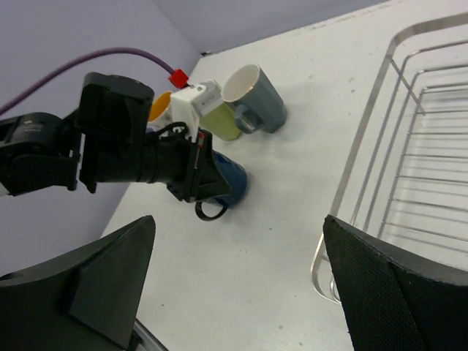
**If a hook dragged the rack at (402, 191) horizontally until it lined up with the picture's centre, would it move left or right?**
left

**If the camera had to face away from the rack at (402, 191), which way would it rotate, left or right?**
left

